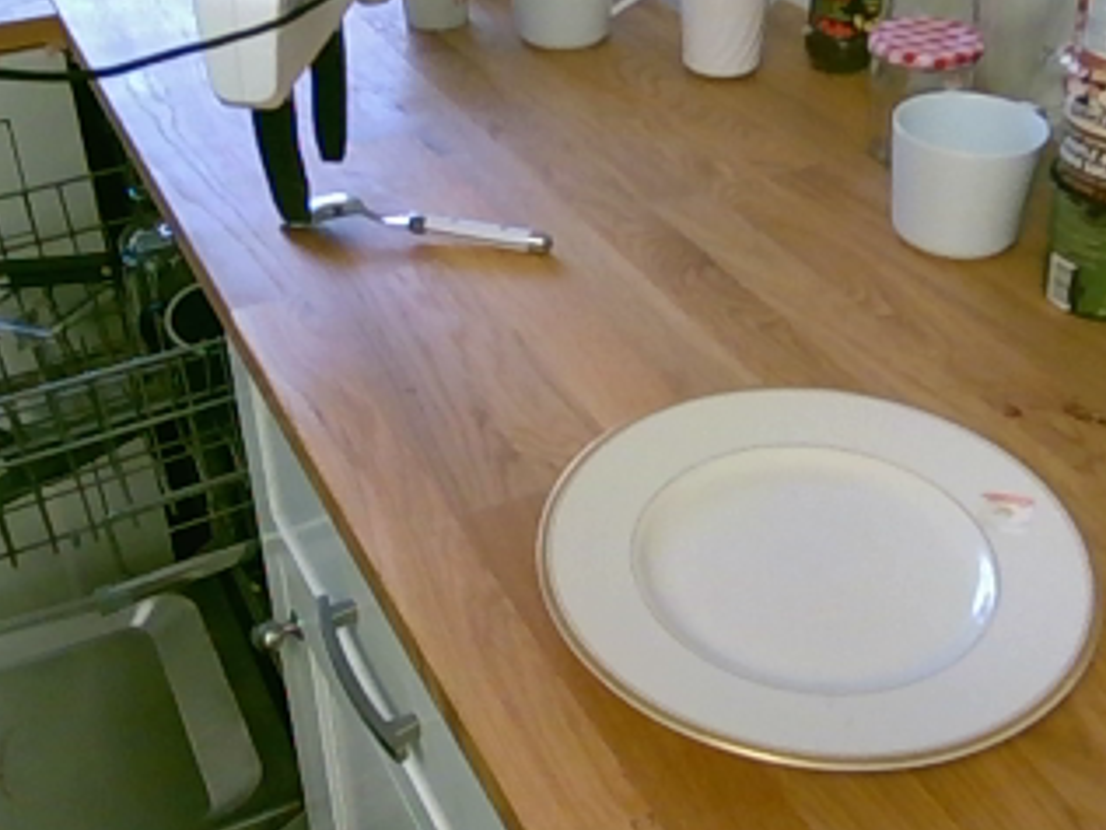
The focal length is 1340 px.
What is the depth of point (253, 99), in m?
0.736
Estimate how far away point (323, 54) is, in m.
0.867
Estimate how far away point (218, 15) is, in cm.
71.4
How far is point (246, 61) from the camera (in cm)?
72.3
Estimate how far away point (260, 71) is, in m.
0.725
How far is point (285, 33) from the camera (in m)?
0.745
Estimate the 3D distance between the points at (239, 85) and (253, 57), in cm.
1.9
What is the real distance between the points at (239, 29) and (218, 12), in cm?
1.4
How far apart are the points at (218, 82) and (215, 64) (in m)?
0.010
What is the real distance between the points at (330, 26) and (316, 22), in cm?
2.5
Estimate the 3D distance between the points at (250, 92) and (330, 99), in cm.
15.5
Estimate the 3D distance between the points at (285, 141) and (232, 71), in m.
0.074
